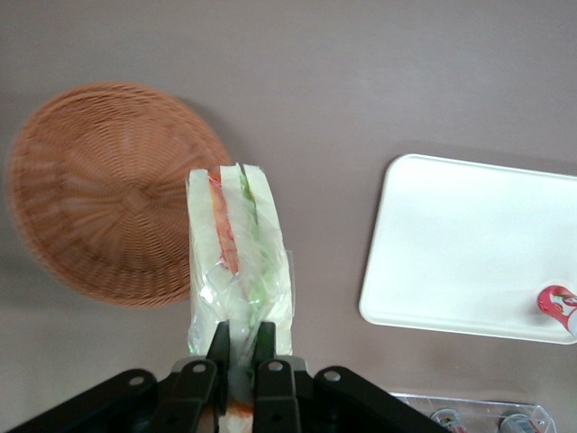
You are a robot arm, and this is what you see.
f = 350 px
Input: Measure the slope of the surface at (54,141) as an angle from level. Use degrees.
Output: 53°
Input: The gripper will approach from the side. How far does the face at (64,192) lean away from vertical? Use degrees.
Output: 80°
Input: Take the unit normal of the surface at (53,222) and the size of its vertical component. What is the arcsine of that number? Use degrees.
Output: 37°
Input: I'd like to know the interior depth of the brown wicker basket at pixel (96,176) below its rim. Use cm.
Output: 4.3 centimeters
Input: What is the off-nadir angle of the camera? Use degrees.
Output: 15°
